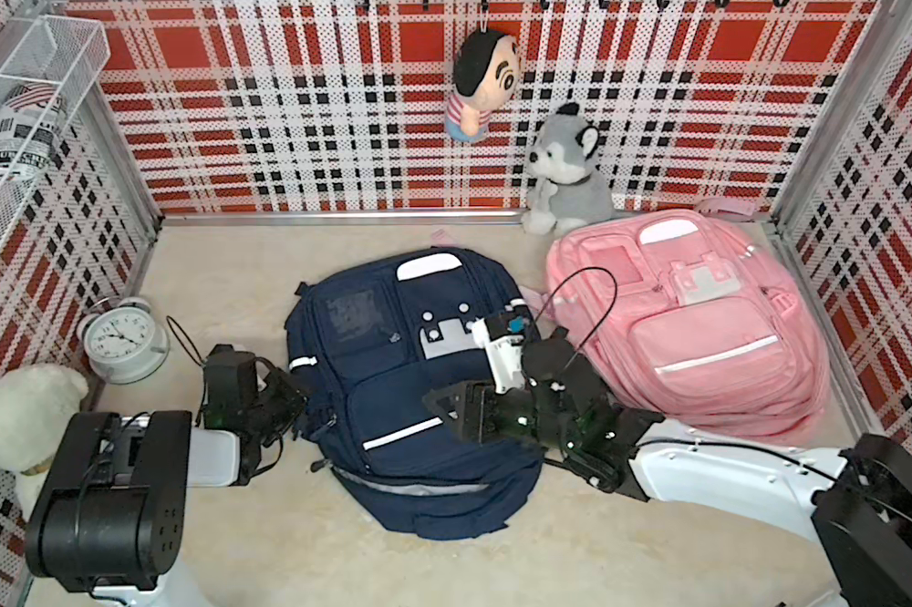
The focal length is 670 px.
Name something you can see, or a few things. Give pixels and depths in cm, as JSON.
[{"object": "striped can on shelf", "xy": [28, 122], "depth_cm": 76.5}, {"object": "cartoon boy doll", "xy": [487, 63], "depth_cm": 91.8}, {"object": "grey white husky plush", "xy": [566, 194], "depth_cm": 112.8}]
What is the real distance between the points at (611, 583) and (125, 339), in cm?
77.6
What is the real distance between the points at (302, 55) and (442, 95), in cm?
22.9
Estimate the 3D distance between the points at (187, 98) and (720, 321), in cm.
92.2
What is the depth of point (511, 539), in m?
0.863
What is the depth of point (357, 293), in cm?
107.0
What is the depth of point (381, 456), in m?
0.899
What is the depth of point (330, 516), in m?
0.900
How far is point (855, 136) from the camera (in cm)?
108.1
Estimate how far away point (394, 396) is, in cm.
95.8
